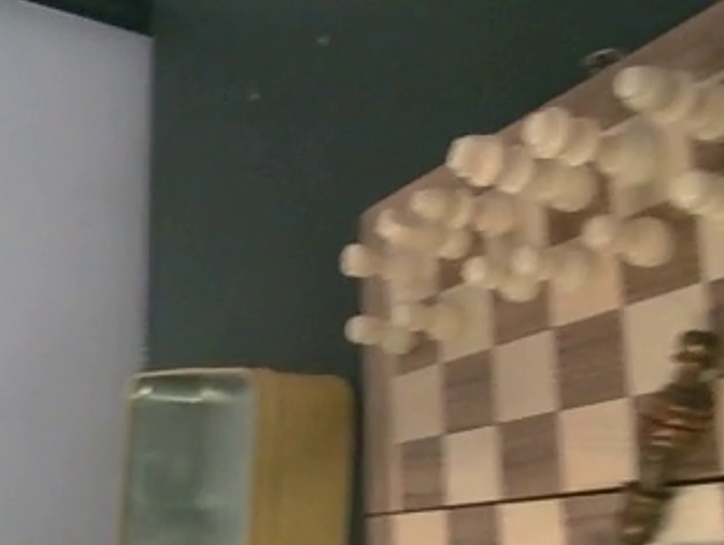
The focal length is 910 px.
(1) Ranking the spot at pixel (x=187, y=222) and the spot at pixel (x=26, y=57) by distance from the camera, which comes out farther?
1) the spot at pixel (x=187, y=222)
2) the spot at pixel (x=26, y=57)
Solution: 2) the spot at pixel (x=26, y=57)
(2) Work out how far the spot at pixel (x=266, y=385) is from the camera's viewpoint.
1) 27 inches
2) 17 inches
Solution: 2) 17 inches
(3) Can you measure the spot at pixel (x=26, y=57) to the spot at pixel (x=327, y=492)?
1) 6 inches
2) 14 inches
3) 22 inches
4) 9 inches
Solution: 3) 22 inches
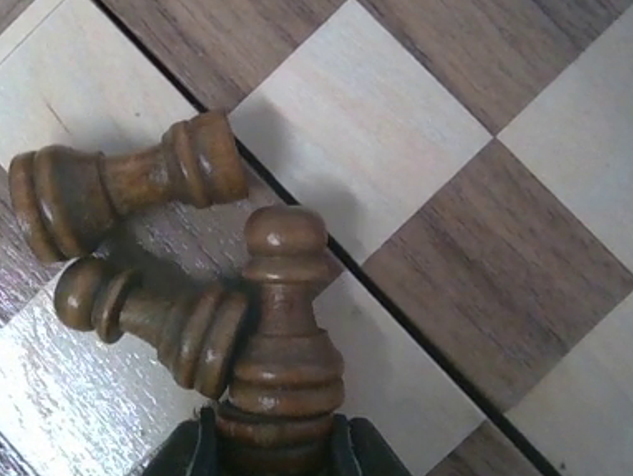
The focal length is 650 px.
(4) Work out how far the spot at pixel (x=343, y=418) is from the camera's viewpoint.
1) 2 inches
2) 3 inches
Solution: 2) 3 inches
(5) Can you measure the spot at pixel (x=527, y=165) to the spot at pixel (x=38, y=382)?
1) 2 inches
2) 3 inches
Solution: 2) 3 inches
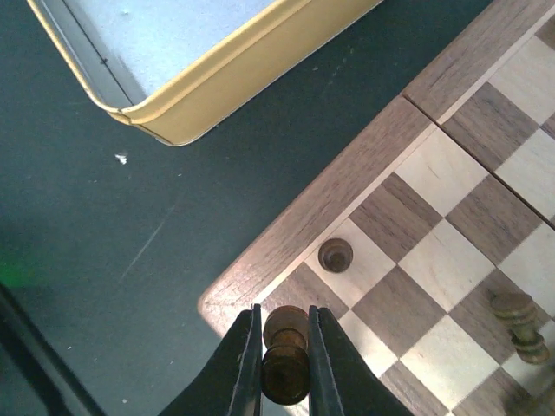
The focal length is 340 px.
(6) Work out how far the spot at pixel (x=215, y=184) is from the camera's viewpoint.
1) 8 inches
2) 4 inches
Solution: 1) 8 inches
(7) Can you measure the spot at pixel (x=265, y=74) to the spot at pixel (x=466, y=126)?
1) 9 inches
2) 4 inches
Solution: 2) 4 inches
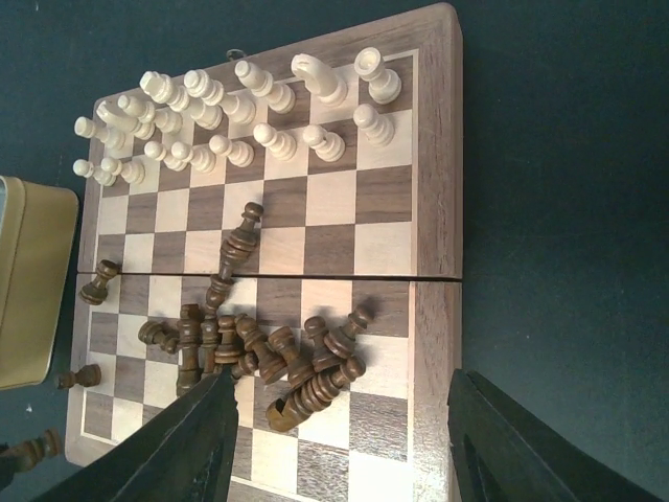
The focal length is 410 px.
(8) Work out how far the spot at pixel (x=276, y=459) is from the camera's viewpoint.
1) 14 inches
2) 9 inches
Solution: 2) 9 inches
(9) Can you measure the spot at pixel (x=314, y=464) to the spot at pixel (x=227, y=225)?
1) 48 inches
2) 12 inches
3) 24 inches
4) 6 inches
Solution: 4) 6 inches
